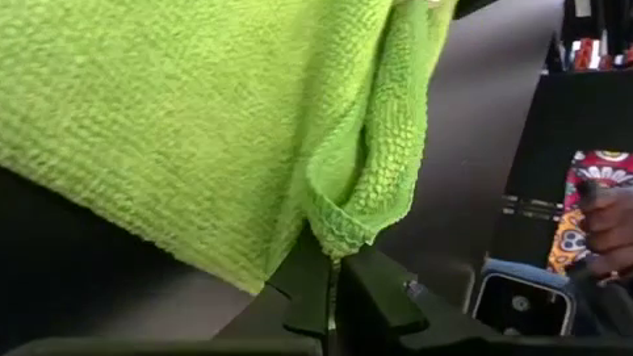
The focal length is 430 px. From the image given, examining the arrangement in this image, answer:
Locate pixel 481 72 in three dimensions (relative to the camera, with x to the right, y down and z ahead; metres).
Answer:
(0.081, -0.052, 0.215)

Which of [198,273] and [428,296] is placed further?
[198,273]

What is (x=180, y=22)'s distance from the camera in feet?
0.273

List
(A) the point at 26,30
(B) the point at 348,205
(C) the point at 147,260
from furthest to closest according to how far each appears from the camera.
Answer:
(B) the point at 348,205
(C) the point at 147,260
(A) the point at 26,30

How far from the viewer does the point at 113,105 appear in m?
0.074

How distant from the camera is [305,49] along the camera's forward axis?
111 mm

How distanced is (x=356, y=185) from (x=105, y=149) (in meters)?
0.064

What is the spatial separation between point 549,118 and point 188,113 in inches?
88.53

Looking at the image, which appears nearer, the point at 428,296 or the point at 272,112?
the point at 428,296

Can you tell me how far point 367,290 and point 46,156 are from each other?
0.057 meters

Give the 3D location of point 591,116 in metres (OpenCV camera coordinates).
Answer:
(1.199, -0.271, 1.941)

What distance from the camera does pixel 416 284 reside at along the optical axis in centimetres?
7.4

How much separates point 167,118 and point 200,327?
0.051 meters

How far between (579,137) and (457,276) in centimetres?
199.9

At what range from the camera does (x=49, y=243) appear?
7.1cm

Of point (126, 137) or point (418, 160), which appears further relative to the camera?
point (418, 160)

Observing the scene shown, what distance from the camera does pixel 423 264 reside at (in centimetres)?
19.5

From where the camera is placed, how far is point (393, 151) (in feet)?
0.380

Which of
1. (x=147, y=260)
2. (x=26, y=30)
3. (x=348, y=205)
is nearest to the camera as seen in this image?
(x=26, y=30)

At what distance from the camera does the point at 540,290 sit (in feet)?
0.784

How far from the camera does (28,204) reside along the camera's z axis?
6.8 centimetres

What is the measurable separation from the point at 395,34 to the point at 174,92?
71mm

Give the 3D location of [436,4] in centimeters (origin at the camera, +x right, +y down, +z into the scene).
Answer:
(3.7, -5.4, 13.6)
